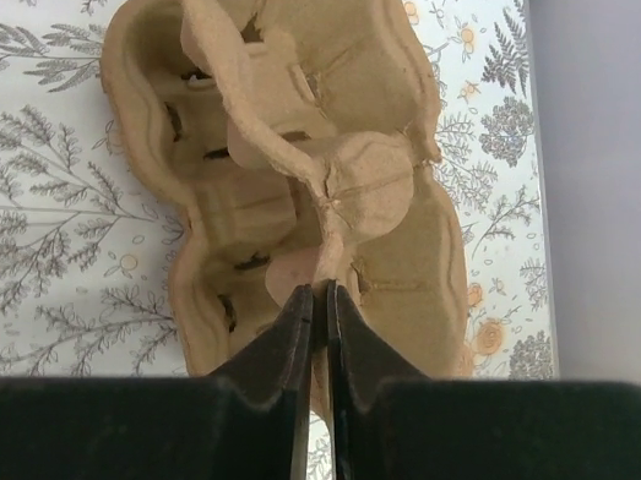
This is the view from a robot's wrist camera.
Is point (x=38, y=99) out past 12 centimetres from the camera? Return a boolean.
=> True
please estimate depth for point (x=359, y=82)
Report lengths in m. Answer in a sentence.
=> The distance from the camera to point (x=359, y=82) is 0.199 metres.
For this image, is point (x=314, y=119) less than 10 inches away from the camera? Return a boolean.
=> True
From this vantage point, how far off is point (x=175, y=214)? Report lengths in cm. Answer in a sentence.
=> From the lens, point (x=175, y=214) is about 28.1 centimetres away.
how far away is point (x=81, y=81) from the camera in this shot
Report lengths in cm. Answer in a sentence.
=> The range from the camera to point (x=81, y=81) is 25.9 centimetres.
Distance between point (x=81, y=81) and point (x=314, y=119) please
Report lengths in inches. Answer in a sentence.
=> The distance from point (x=81, y=81) to point (x=314, y=119) is 5.5 inches.
